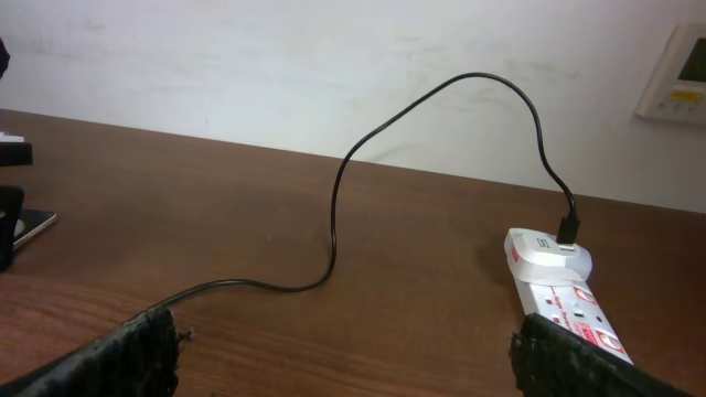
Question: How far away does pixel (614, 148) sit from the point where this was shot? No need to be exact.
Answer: About 22 inches

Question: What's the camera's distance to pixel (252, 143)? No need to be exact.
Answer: About 26 inches

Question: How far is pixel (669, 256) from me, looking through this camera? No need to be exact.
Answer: About 18 inches

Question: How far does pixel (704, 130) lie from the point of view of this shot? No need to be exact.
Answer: About 21 inches

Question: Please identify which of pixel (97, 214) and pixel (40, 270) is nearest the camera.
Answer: Pixel (40, 270)

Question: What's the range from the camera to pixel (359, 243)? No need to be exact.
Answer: About 17 inches

